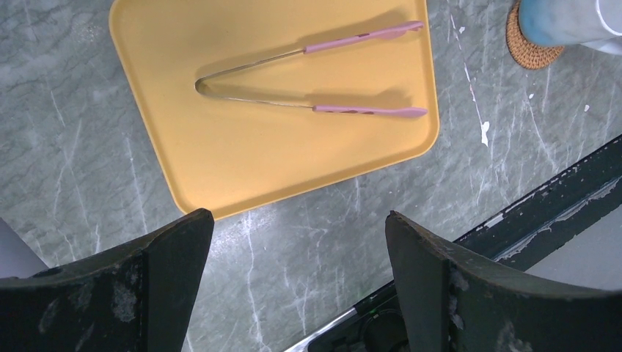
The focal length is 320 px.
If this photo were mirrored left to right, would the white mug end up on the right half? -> no
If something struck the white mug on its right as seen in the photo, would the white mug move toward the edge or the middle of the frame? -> the middle
